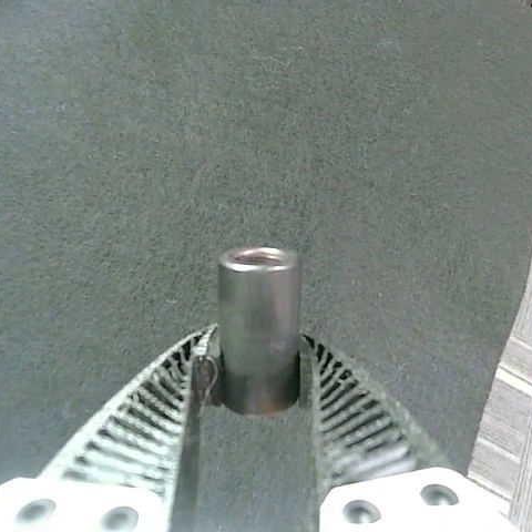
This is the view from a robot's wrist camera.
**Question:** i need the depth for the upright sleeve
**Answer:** 11.5 centimetres

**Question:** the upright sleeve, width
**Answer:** 2.0 centimetres

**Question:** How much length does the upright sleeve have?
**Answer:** 4.0 centimetres

